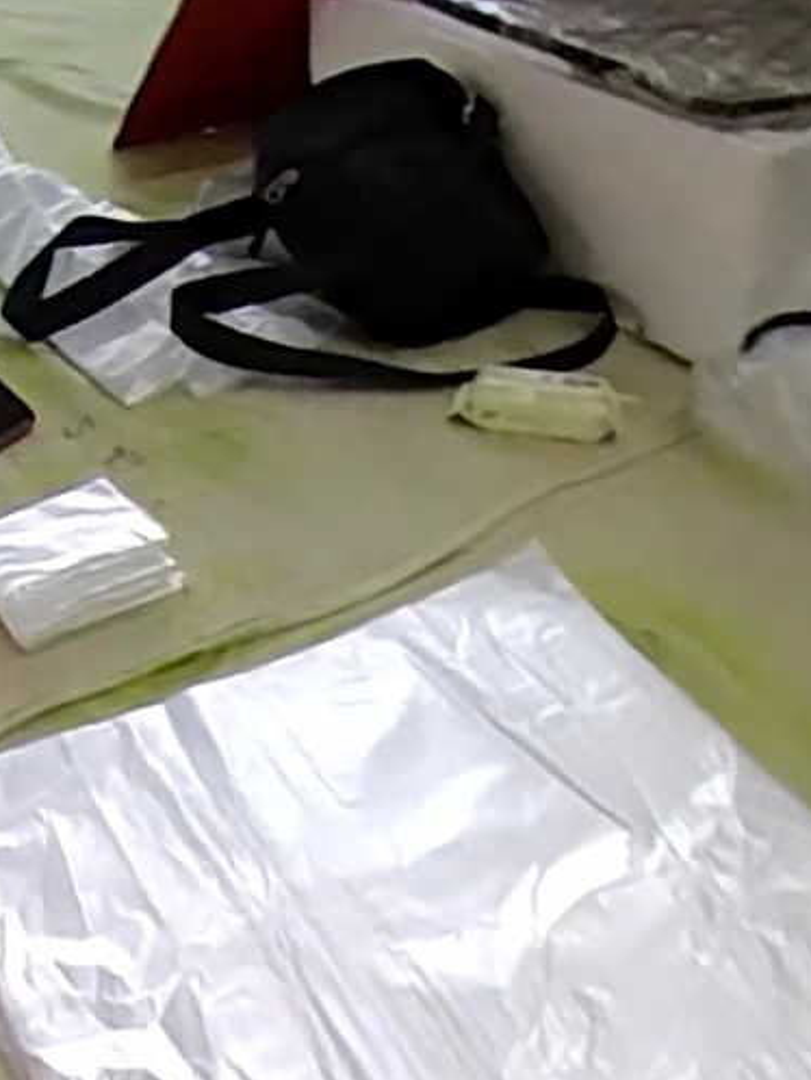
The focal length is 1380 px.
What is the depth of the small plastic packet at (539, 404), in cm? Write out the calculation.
Edges: (454, 394), (621, 415)
Actual size: about 9.7 cm
Size in the image = sqrt((621 - 454)^2 + (415 - 394)^2) = 168 px
Depth = focal length * actual size / size in the image = 1380 * 9.7 / 168 = 79.7 cm
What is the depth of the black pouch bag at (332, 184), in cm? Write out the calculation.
Edges: (3, 311), (545, 234)
Actual size: about 35.0 cm
Size in the image = sqrt((545 - 3)^2 + (311 - 234)^2) = 547 px
Depth = focal length * actual size / size in the image = 1380 * 35.0 / 547 = 88.3 cm
